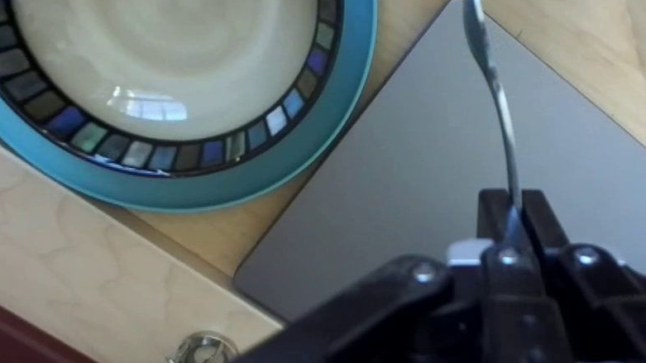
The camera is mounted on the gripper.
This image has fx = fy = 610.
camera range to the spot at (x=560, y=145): 37.8 cm
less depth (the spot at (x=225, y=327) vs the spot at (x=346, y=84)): the spot at (x=346, y=84)
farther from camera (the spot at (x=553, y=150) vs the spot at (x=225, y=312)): the spot at (x=225, y=312)
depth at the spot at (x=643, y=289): 11.1 cm
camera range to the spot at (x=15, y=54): 35.4 cm
